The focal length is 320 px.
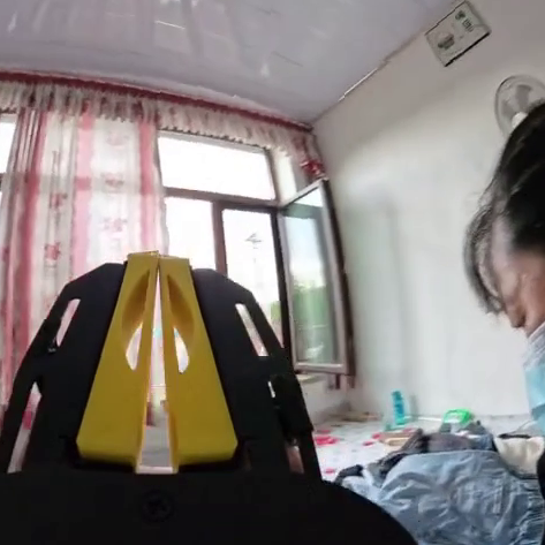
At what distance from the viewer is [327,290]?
2328 mm

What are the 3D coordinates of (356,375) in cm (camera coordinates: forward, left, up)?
(231.0, -63.4, -72.3)

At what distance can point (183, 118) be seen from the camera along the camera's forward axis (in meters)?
2.05

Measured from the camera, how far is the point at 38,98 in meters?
1.48

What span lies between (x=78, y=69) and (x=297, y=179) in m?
1.79

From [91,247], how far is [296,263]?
152.1 cm

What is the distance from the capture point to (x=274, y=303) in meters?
2.46

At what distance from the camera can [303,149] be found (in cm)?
256.3

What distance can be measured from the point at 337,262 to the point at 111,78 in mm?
1980

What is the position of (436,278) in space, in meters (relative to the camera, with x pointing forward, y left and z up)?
(1.900, -0.999, -0.043)

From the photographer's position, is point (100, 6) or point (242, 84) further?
point (242, 84)

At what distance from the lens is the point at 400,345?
206.5cm

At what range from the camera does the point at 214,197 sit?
7.455ft

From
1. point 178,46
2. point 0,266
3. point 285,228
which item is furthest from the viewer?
point 285,228

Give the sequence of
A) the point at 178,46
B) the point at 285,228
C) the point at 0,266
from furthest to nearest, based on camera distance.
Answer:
the point at 285,228 > the point at 178,46 > the point at 0,266

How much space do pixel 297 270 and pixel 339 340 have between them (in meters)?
0.64

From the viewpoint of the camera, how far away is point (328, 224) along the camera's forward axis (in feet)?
7.30

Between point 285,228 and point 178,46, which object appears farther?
point 285,228

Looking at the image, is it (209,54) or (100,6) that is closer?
(100,6)

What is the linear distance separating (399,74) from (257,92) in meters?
1.05

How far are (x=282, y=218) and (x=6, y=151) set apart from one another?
2.07 meters

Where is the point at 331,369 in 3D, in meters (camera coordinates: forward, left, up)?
(2.099, -0.403, -0.617)

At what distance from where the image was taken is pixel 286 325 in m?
2.46
